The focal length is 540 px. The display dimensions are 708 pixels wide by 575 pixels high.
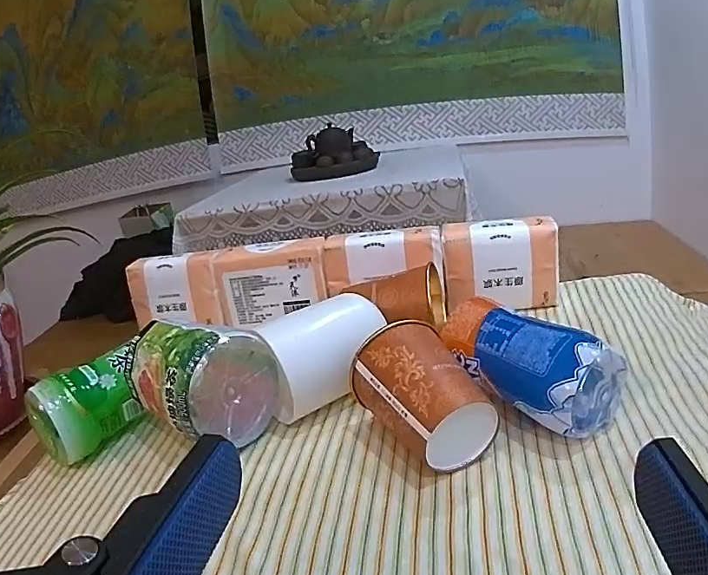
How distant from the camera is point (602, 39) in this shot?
1.563 meters

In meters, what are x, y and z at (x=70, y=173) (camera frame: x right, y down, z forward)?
(-1.215, -0.471, 2.008)

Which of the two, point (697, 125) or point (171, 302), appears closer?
point (171, 302)

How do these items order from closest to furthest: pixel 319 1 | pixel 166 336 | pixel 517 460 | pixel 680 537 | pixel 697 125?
pixel 680 537
pixel 517 460
pixel 166 336
pixel 697 125
pixel 319 1

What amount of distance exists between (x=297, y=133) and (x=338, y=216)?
2.566 feet

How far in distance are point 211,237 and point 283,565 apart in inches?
42.74

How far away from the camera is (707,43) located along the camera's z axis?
111.6 cm

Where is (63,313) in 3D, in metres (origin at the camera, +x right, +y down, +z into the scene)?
(-1.080, 0.092, 1.770)

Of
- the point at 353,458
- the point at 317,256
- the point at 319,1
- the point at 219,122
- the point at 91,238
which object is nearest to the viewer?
the point at 353,458

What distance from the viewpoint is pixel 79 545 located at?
0.075 m

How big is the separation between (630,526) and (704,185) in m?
1.434

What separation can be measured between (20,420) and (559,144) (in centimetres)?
176.4

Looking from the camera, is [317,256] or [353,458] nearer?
[353,458]

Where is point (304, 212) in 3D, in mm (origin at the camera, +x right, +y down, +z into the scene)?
(-116, -171, 1215)

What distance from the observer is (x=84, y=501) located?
1.060ft

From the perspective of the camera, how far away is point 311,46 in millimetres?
1736

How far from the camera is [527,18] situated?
1.585m

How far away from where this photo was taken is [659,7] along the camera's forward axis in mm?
1357

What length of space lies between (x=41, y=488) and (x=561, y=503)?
36.7 centimetres

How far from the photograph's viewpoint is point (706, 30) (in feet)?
3.614

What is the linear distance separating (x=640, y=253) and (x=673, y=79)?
1.914 feet

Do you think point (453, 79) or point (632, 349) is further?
point (453, 79)

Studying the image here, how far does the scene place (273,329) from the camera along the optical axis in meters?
0.376
